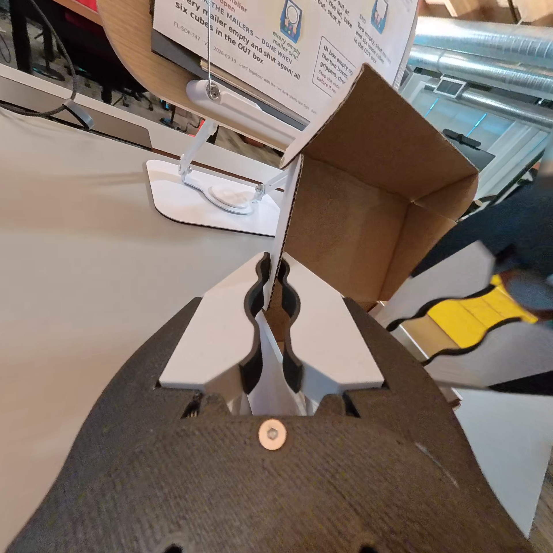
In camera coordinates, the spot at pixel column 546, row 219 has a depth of 4 inches.
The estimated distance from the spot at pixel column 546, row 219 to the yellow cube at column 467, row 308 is 13 inches.
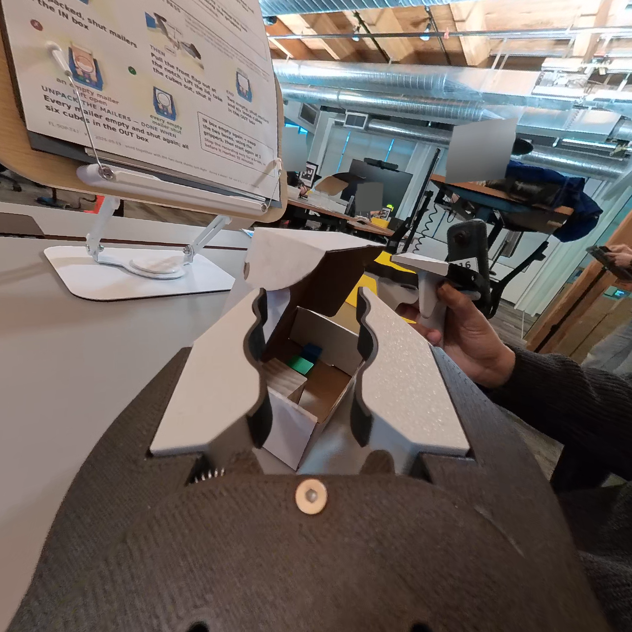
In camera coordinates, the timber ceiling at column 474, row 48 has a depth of 141 inches.
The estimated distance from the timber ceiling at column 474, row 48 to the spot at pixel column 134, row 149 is 209 inches.
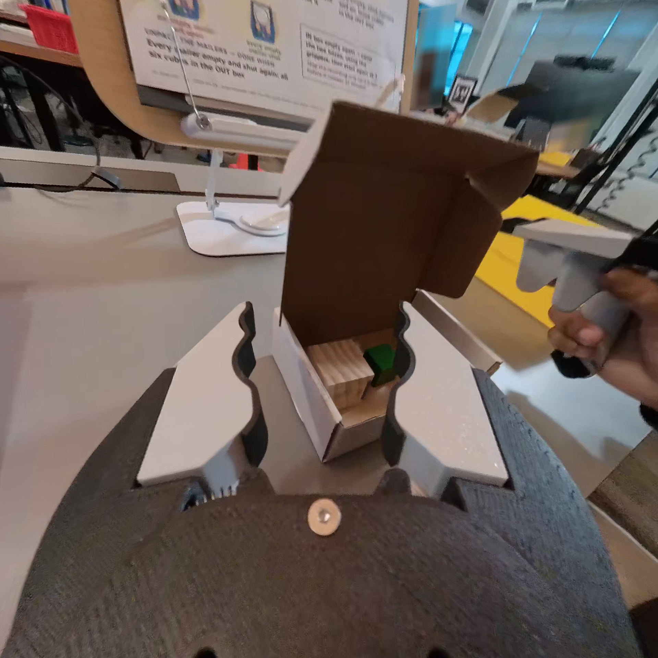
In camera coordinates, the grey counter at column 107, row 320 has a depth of 9 inches.
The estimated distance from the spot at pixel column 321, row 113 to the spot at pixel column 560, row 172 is 145 inches.
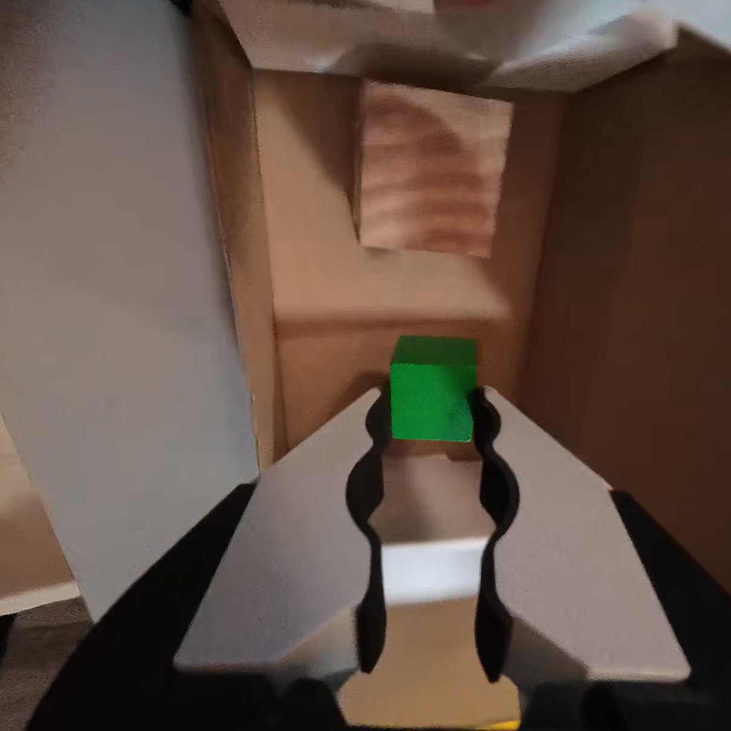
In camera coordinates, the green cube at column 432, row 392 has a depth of 6 inches.
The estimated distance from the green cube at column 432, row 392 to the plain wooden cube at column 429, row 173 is 2 inches.
